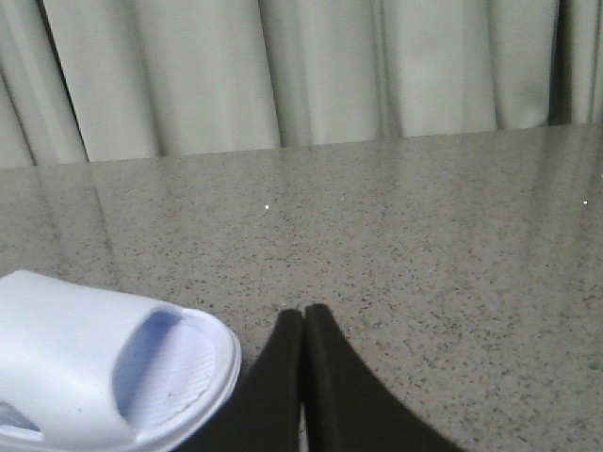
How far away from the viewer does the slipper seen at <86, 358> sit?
19.8 centimetres
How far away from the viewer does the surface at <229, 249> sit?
37.0 centimetres
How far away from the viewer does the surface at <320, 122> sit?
62.3 centimetres
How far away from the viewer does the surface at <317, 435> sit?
7.3 centimetres
